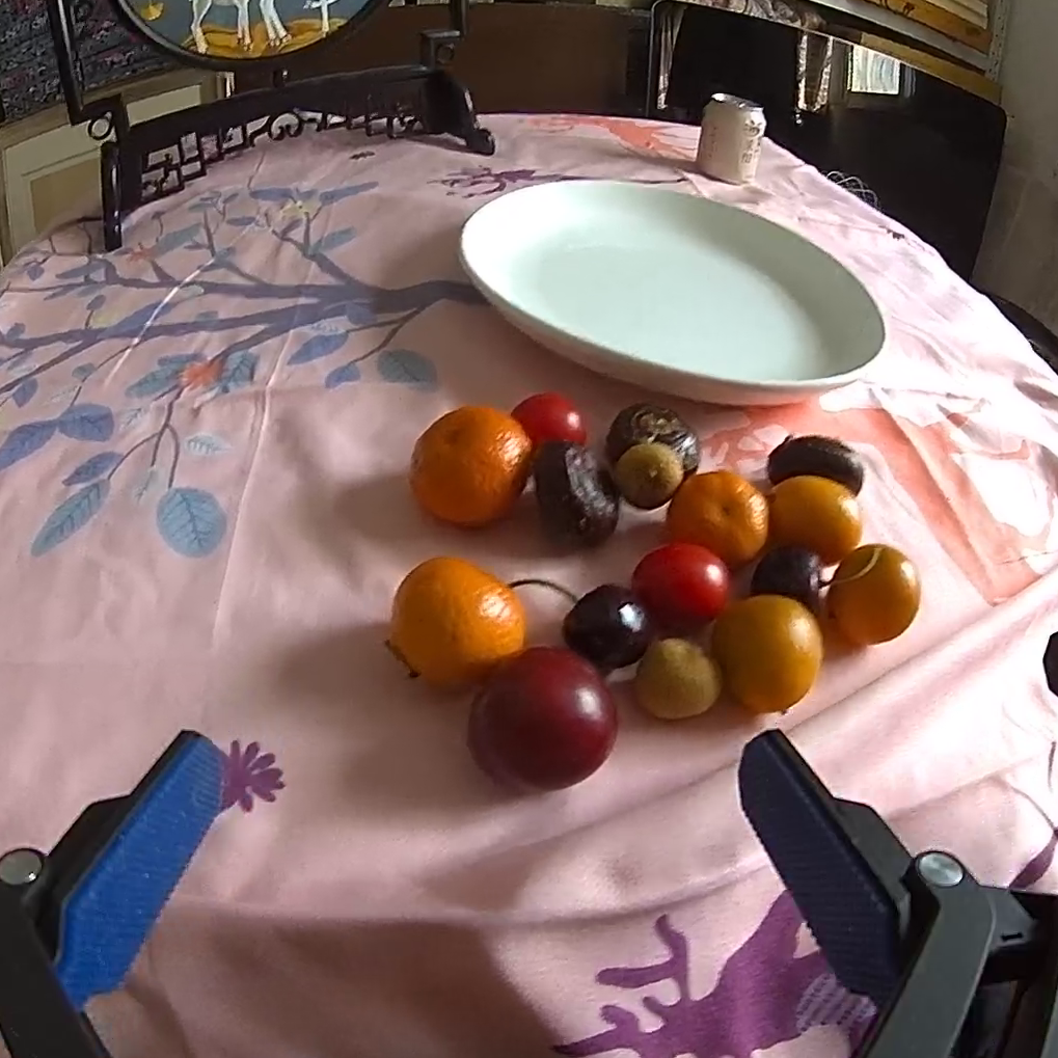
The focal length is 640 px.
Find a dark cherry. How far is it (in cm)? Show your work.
Pixel: (607, 626)
Opposite edges: (577, 602), (645, 650)
Span in the image = sqrt((645 - 577)^2 + (650 - 602)^2) = 83 px
Physical span ≈ 2.6 cm
Depth = focal length * physical span / span in the image = 640 * 2.6 / 83 = 20.0 cm
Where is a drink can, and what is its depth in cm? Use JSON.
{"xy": [734, 125], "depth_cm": 49.0}
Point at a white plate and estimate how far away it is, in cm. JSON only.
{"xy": [676, 293], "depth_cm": 35.0}
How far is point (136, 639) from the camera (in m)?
0.203
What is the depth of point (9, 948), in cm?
4.7
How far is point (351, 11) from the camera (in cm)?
44.6
